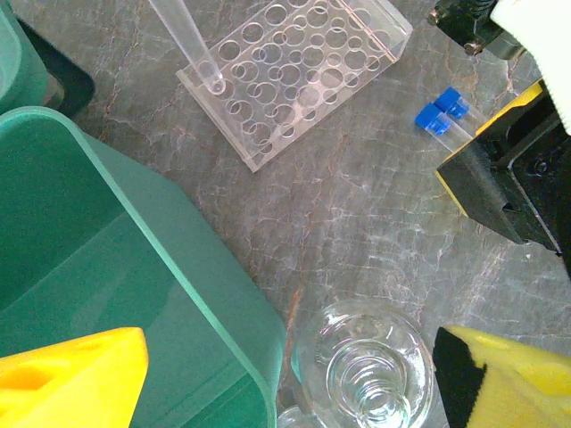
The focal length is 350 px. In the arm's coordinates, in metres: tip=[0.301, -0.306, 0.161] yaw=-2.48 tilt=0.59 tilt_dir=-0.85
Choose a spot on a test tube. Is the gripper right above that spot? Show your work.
Test tube: at (199, 53)
Spot straight below the gripper: (296, 295)
Gap right in the picture ≈ -0.053 m
Gap up in the picture ≈ 0.145 m
Picture right, in the arm's axes = (cos(yaw), sin(yaw)) = (cos(-2.48), sin(-2.48)) = (-0.789, -0.614)
Picture up, in the arm's axes = (-sin(yaw), cos(yaw)) = (0.614, -0.789)
Move = gap right × picture right + gap up × picture up = -0.053 × (-0.789, -0.614) + 0.145 × (0.614, -0.789) = (0.131, -0.082) m
Goal = tip + move = (0.301, -0.306) + (0.131, -0.082) = (0.432, -0.388) m
Length of the move = √(0.131² + (-0.082)²) = 0.155 m
Lined up (within 0.02 m)? 0.155 ≥ 0.02, so no
